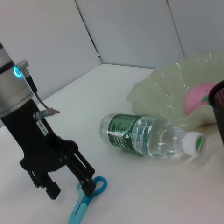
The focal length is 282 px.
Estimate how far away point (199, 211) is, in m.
0.33
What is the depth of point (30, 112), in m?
0.35
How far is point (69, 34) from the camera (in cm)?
90.7
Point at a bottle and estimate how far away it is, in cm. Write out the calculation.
Position in the image: (151, 137)
Endpoints: (148, 156), (156, 118)
Size in pixels = sqrt((156 - 148)^2 + (156 - 118)^2) = 39 px
Physical size ≈ 6.1 cm
Distance = focal length * physical size / size in pixels = 282 * 6.1 / 39 = 44.1 cm
